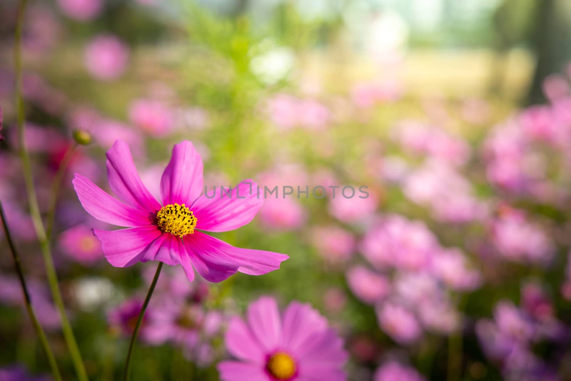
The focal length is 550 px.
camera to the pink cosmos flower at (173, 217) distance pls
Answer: Around 177 mm.
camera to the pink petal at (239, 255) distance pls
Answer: Around 168 mm.
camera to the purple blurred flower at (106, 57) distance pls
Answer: Around 873 mm.
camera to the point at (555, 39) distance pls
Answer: Around 1063 mm.
